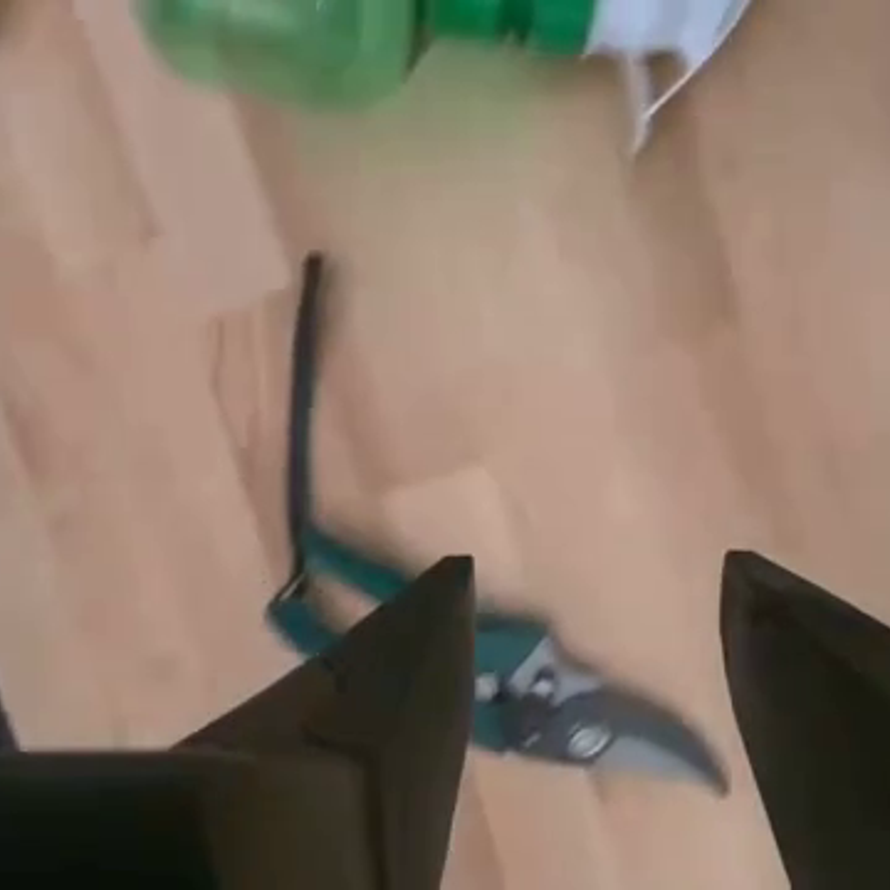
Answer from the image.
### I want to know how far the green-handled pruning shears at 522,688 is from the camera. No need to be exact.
266 mm

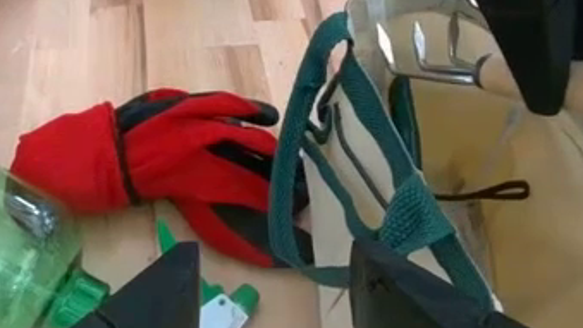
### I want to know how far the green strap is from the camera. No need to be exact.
269 mm

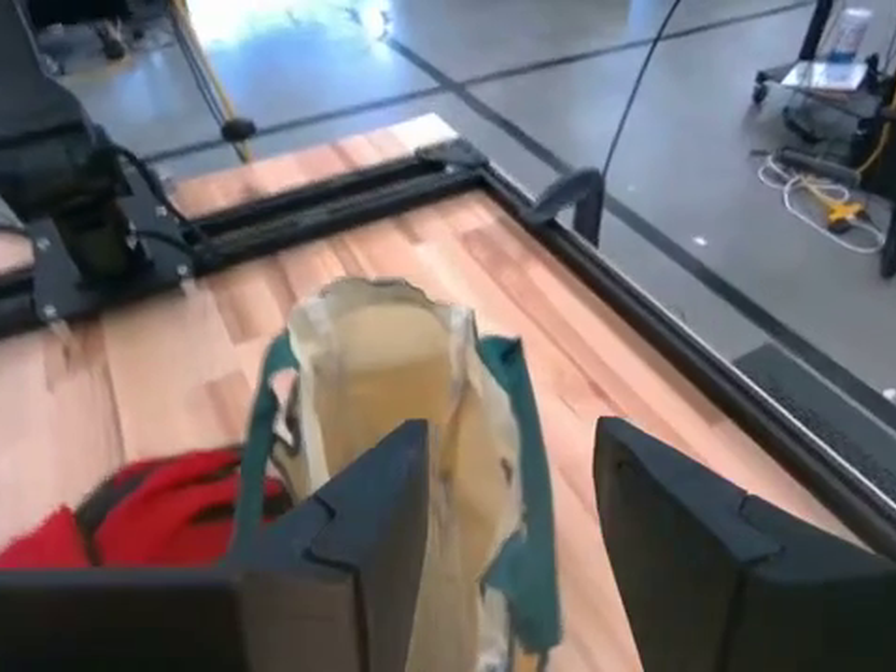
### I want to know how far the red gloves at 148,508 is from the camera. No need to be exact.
330 mm

